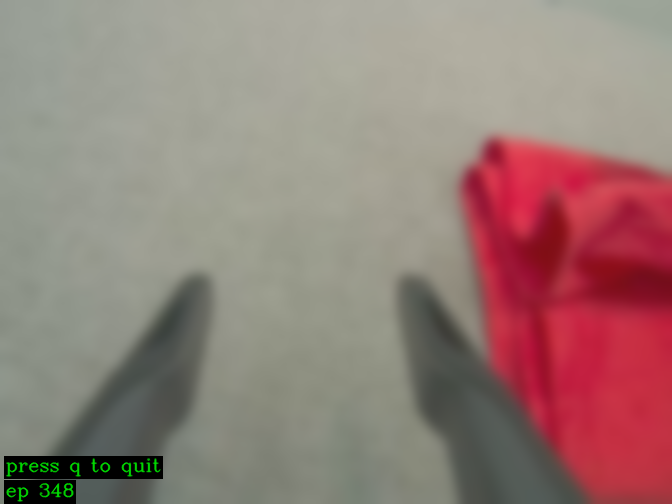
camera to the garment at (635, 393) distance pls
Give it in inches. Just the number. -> 5.9
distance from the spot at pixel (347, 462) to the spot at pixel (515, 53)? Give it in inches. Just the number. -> 10.1
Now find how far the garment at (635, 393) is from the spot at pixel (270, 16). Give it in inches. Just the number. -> 9.7
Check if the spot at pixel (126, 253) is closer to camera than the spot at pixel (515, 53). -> Yes.
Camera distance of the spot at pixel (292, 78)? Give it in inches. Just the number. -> 8.8
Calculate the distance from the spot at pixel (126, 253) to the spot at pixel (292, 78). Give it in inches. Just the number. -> 4.8
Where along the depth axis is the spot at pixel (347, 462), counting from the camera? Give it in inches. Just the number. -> 5.1
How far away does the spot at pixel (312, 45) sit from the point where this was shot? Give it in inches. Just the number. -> 9.7
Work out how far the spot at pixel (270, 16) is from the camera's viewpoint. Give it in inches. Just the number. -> 10.3
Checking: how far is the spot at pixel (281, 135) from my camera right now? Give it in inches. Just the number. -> 7.7
